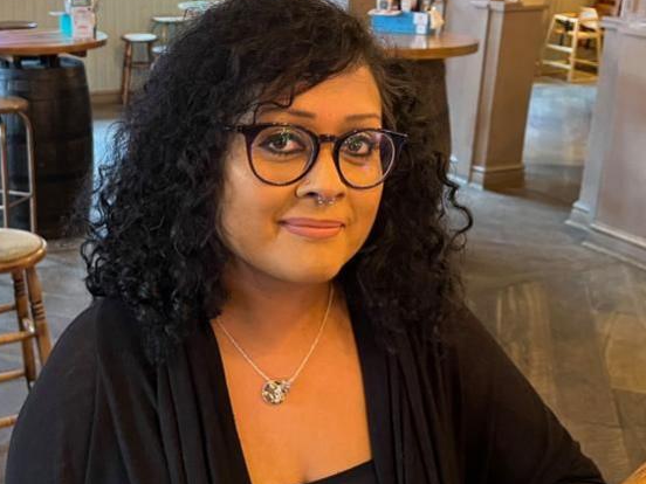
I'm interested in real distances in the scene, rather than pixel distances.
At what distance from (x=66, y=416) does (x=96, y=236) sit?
261mm

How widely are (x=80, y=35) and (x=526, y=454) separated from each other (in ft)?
12.5

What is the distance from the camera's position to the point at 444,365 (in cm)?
122

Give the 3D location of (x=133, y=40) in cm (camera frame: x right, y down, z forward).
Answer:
(-152, -163, 736)

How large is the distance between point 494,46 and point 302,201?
4.75 metres

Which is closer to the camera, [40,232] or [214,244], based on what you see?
[214,244]

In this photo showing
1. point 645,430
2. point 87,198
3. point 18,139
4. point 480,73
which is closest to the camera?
point 87,198

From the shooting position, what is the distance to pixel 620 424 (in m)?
3.06

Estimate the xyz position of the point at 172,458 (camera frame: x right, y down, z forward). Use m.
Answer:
(-0.16, 0.24, 1.00)

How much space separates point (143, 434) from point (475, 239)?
3962mm

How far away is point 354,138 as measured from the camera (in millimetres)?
1053

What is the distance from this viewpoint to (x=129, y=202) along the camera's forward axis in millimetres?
1126

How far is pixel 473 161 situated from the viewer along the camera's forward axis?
5.78 meters

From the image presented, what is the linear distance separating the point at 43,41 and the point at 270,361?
356 centimetres

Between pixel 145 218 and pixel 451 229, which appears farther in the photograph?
pixel 451 229

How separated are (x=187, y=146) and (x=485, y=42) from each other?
15.7ft

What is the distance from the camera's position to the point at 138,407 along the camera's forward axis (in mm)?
1028

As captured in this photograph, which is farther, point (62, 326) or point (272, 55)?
point (62, 326)

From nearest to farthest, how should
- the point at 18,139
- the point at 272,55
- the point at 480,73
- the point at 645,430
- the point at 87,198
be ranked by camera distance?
1. the point at 272,55
2. the point at 87,198
3. the point at 645,430
4. the point at 18,139
5. the point at 480,73

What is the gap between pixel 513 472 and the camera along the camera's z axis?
4.00ft

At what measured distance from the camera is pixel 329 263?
3.45ft

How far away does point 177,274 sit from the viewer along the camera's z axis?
3.53 ft

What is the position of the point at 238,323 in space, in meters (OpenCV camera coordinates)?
(-0.11, 0.10, 1.15)
